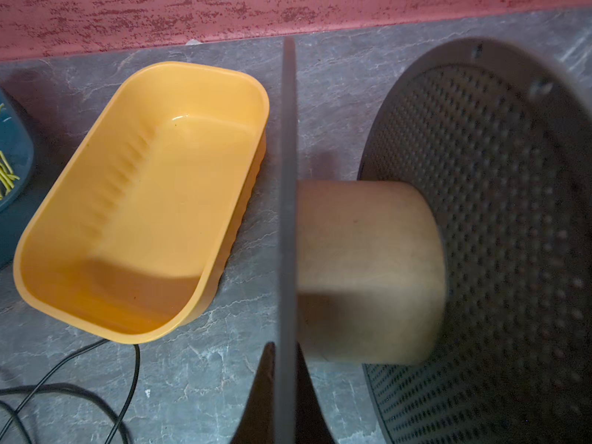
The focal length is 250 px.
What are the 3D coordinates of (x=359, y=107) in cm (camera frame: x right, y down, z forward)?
(7.7, -13.2, 31.3)

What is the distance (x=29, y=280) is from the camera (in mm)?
180

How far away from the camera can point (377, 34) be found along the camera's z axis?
357 millimetres

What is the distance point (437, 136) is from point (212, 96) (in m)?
0.25

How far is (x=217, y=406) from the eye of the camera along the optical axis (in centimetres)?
20.6

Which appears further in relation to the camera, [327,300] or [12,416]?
[12,416]

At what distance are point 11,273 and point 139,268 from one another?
0.473ft

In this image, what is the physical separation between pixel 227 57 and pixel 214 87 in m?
0.12

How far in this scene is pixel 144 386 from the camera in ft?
0.69

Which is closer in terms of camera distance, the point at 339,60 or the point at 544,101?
the point at 544,101

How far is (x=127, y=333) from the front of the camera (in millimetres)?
165

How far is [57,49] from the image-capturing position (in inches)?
14.92

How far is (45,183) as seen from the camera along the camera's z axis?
0.756 ft

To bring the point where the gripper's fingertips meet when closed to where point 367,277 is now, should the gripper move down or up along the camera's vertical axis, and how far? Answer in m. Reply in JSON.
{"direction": "up", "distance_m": 0.027}

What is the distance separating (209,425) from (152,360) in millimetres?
71

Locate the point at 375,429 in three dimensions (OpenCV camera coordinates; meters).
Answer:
(0.060, 0.150, 0.202)

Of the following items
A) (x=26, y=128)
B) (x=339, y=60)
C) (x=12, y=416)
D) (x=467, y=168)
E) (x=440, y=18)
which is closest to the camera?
(x=467, y=168)

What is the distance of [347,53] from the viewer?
0.35 meters

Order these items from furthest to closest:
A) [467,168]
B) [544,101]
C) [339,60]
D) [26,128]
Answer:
[339,60] > [26,128] > [467,168] > [544,101]

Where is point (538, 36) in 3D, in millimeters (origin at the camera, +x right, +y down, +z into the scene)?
(317, -230, 349)

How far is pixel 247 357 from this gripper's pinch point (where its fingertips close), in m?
0.14

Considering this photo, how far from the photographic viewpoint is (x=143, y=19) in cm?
35.1

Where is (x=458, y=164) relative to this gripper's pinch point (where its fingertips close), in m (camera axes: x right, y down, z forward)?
(0.071, -0.069, 0.006)

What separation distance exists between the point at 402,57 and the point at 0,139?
0.54m

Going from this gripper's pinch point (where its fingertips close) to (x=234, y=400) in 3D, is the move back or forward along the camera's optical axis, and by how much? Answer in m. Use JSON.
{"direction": "forward", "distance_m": 0.113}

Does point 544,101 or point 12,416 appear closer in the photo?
point 544,101

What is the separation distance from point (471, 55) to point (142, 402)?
300 mm
